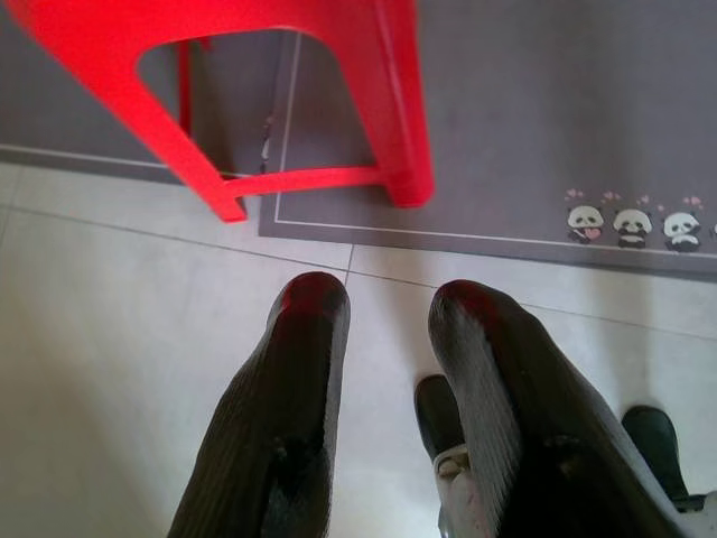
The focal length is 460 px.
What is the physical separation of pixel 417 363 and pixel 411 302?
0.295 ft

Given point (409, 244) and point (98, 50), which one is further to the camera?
point (409, 244)

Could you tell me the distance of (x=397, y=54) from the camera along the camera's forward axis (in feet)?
1.090

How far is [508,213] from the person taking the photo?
0.661m

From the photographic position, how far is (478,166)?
2.203 ft

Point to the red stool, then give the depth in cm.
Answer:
[281, 101], 72.1 cm

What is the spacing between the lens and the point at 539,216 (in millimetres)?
656

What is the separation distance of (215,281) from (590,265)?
0.561m

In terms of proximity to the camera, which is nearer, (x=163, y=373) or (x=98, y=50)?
(x=98, y=50)

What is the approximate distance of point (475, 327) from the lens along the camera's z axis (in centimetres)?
7.9

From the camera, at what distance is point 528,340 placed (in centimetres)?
7.2

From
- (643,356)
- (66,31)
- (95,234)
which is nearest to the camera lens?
(66,31)

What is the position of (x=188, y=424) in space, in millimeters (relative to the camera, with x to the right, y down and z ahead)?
(-261, 251, 690)

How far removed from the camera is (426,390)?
63.1cm

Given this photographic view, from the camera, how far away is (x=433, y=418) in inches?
23.65

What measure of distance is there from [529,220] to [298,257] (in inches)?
13.70

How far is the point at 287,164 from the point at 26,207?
1.568ft

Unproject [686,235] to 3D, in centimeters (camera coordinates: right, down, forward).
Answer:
(46.3, -3.5, 63.1)
